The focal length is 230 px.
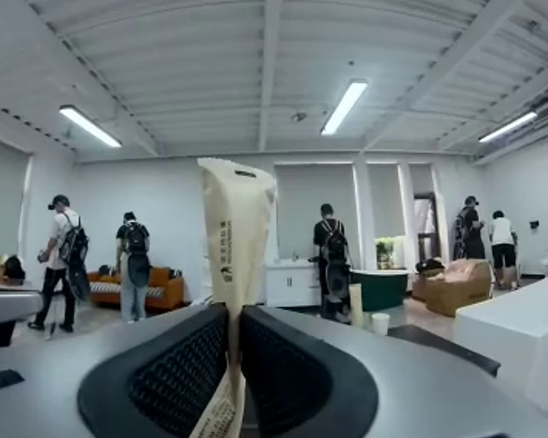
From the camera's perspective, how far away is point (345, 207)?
13.831 ft

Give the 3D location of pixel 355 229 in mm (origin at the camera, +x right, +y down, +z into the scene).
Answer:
(1471, 193, 4203)

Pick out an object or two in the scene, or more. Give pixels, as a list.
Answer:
- thin cream toiletry tube [233,256]

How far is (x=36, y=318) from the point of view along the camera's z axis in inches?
70.54

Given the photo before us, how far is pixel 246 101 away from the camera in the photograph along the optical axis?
8.806ft

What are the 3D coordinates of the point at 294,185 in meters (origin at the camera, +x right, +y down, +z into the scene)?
(0.362, -0.581, 4.132)

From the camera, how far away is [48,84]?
1646mm

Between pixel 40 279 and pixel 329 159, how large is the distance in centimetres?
569.1

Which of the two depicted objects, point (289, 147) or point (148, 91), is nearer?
point (148, 91)

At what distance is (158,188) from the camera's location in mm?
3817

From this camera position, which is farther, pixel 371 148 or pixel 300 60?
pixel 371 148

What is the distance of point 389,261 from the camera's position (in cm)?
433.4

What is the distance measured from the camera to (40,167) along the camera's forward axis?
2770 millimetres

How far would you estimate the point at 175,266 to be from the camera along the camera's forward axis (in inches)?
147.48

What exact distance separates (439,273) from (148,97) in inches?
187.52

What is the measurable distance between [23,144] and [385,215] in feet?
21.138

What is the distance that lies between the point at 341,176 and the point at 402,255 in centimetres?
191.1
